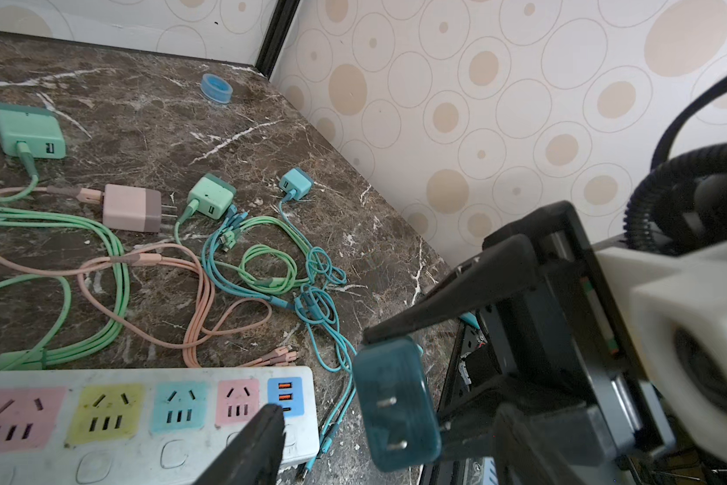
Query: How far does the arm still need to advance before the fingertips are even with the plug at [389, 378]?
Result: 0.6 inches in the pointing direction.
